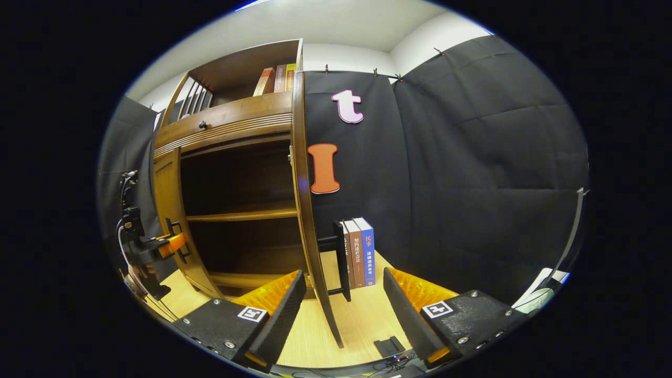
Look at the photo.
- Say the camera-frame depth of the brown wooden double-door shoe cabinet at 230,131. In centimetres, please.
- Somewhere near 37.9 centimetres.
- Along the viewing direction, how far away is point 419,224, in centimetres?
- Estimated at 100.5 centimetres.
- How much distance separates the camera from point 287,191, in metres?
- Close to 0.750 metres.
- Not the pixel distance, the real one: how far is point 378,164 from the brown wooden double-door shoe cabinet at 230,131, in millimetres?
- Roughly 846 millimetres in a straight line.
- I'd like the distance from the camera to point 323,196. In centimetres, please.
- It's roughly 96.8 centimetres from the lens.
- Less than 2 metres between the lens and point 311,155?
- Yes.
